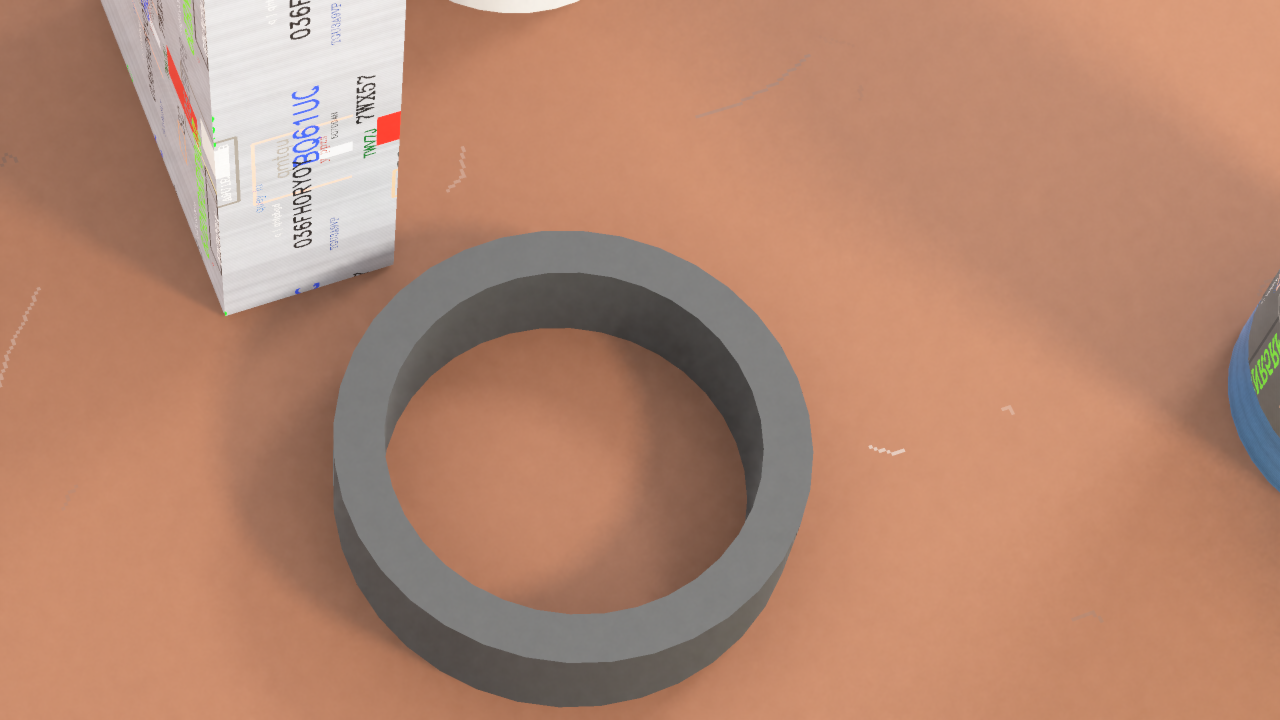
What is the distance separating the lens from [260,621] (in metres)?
0.537

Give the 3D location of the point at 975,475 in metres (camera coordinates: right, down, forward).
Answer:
(0.071, 0.024, 0.569)

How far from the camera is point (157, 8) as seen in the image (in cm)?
52.2

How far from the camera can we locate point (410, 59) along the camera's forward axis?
603 millimetres

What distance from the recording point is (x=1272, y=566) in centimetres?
56.6

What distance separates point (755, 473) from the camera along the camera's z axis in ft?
1.803

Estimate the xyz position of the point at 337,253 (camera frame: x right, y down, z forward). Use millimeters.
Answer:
(-63, -22, 563)

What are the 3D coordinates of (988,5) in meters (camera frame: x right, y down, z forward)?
(0.081, -0.083, 0.627)

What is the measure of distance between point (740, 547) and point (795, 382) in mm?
39

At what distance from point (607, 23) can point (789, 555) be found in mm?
136

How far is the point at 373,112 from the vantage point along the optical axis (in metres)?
0.520

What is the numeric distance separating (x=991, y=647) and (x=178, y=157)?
0.196 meters

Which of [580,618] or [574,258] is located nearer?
[580,618]

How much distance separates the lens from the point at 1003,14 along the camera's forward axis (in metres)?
0.626

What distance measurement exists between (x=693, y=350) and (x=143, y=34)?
131mm

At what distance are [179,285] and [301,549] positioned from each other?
2.62 inches

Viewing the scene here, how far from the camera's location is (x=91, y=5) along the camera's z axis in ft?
1.971

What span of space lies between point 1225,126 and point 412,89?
18.6 centimetres

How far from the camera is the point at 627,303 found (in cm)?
56.2
